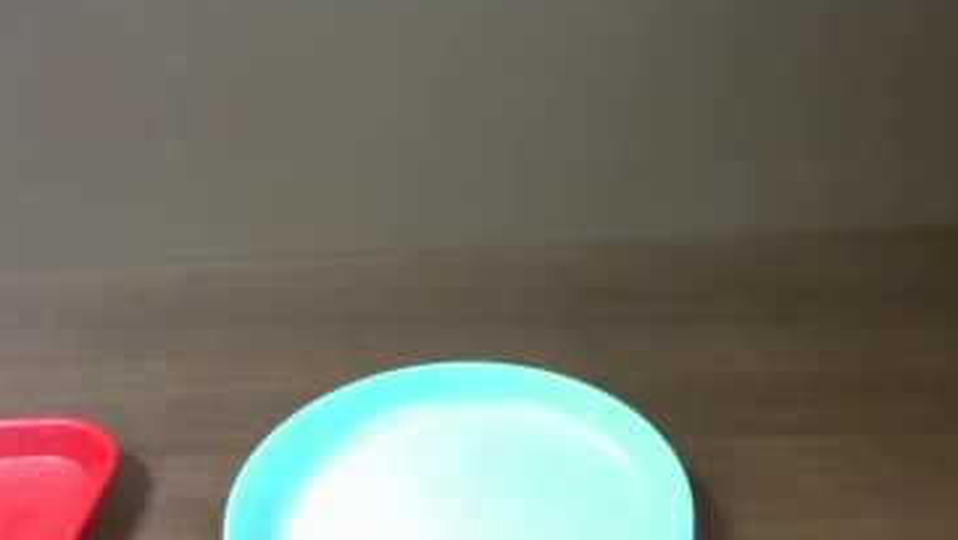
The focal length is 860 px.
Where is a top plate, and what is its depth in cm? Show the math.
Position in the image: (459, 512)
Endpoints: (225, 529), (690, 529)
Apparent span = 690 − 225 = 465 px
Physical span ≈ 17.8 cm
Depth = focal length × physical span / apparent span = 860 × 17.8 / 465 = 32.9 cm
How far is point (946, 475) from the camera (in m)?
0.391
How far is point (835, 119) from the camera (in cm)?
60.7
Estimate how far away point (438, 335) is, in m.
0.509
